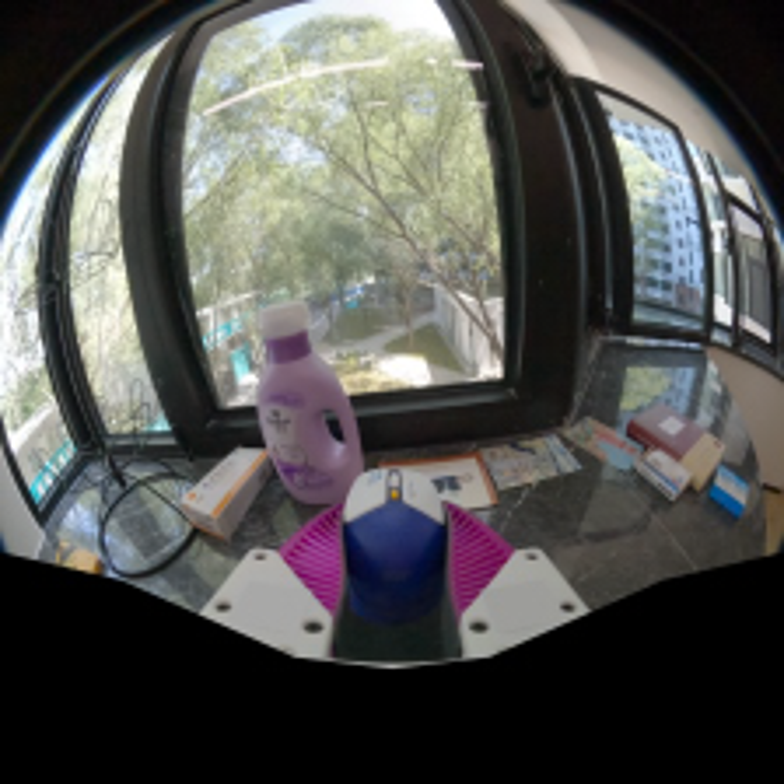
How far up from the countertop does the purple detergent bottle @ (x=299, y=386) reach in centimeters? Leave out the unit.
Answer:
26
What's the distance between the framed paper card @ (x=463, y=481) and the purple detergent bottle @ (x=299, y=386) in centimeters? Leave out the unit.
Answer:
26
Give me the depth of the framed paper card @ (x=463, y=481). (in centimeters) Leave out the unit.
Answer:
42
